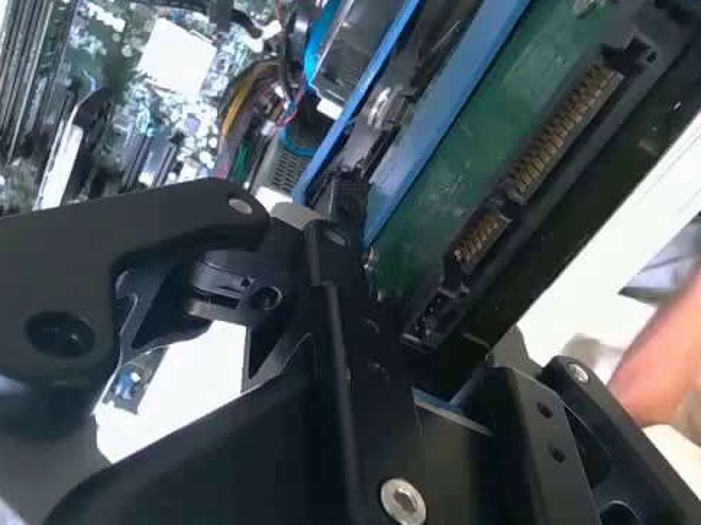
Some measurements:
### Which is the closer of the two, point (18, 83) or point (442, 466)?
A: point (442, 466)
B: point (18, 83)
A: point (442, 466)

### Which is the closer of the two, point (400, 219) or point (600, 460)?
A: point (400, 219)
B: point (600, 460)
B: point (600, 460)

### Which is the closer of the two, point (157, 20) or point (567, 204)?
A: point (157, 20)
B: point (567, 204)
B: point (567, 204)

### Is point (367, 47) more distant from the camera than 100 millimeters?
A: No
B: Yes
B: Yes

